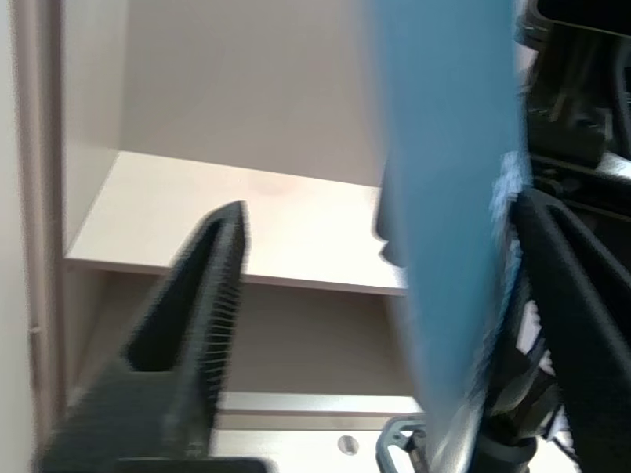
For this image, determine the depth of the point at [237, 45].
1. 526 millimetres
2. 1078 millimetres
2.
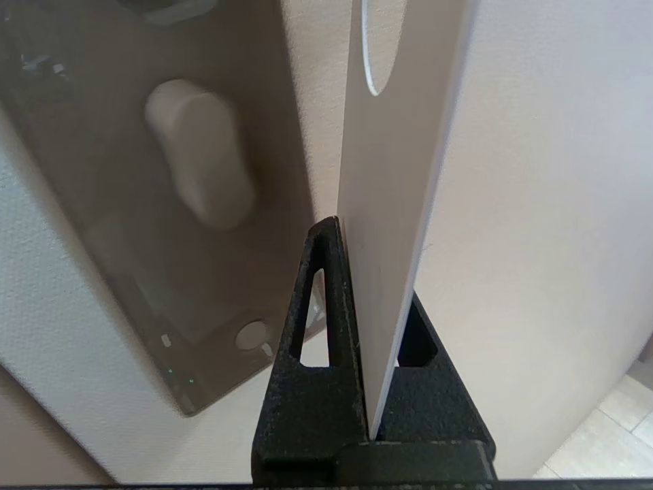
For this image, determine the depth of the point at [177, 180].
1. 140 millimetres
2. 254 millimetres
1.
